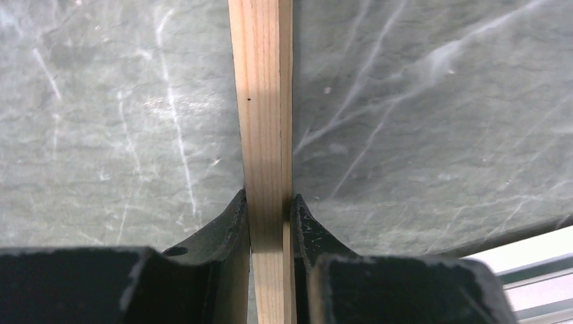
**Question:** Let me know the depth of the spot at pixel 549,251. Answer in cm.
**Answer:** 17.6 centimeters

**Question:** Quick check: how far is the spot at pixel 63,77 from the spot at pixel 179,34, in cm?
**Answer:** 5.3 centimeters

**Question:** What's the range from the camera to the spot at pixel 78,73, in cm?
**Answer:** 11.7 centimeters

**Question:** Depth-wise, the spot at pixel 171,22 or the spot at pixel 521,227: which comes first?
**Answer:** the spot at pixel 171,22

**Question:** Estimate the distance from the camera to the spot at pixel 366,250. Answer in cm.
**Answer:** 17.7 centimeters

**Question:** Camera-to-spot at pixel 63,77 range, in cm?
**Answer:** 11.7 centimeters

**Question:** In this picture, how far from the camera is the spot at pixel 179,34, in cm?
**Answer:** 11.1 centimeters

